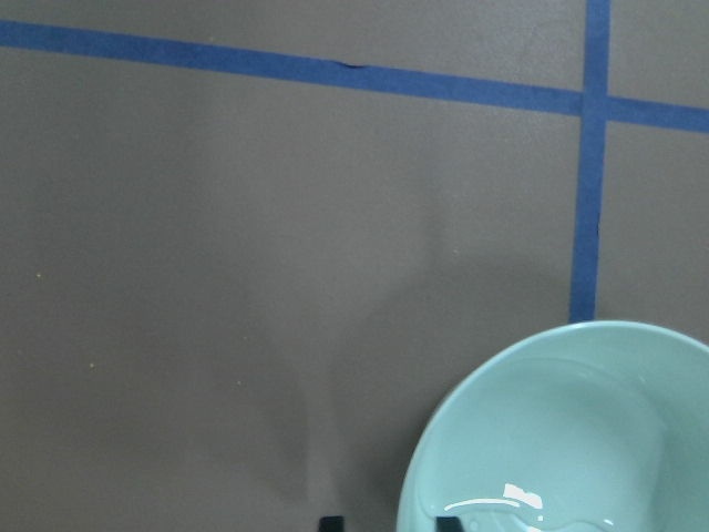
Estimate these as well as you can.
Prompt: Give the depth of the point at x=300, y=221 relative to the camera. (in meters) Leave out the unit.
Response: 0.188

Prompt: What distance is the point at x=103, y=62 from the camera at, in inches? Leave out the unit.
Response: 7.5

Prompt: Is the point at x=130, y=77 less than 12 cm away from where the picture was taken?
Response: No.

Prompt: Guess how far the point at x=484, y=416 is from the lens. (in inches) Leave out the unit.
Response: 7.3

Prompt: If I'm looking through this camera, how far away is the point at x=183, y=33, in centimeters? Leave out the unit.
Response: 19.2

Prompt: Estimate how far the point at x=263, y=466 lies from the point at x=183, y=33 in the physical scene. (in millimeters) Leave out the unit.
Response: 161

